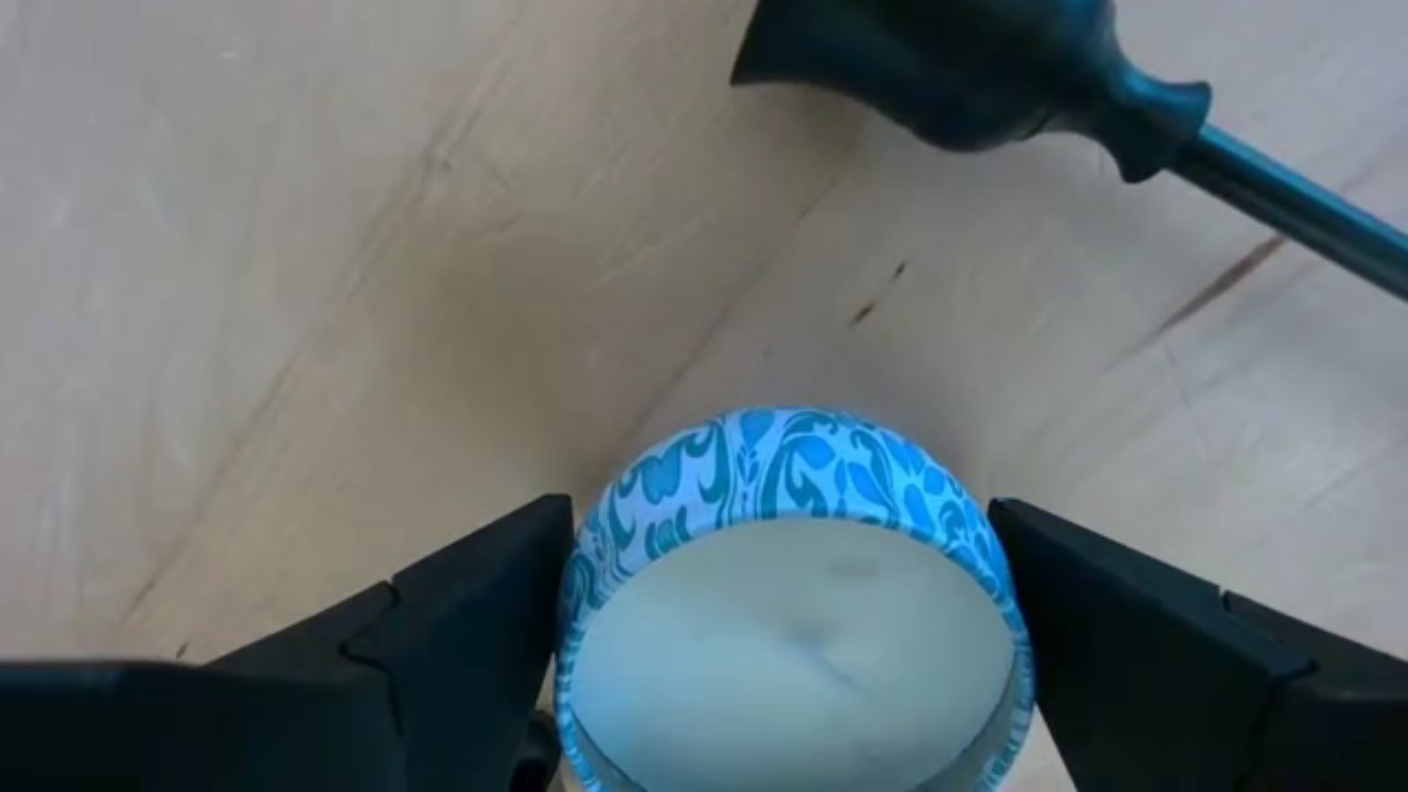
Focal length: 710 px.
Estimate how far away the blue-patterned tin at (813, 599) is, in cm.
8.6
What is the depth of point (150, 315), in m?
0.10
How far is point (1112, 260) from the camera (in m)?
0.10
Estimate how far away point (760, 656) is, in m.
0.10
